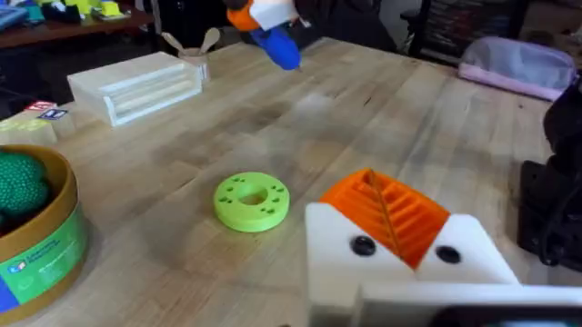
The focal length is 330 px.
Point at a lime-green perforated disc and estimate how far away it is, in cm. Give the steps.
Pixel: (251, 194)
Edges: (214, 202), (288, 202)
Size in pixels = 288 − 214 = 74 px
Real size ≈ 8.7 cm
Depth = focal length × real size ÷ size in pixels = 330 × 8.7 ÷ 74 = 38.8 cm
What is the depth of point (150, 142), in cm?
51.0
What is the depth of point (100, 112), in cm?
54.1
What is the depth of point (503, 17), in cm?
171.3
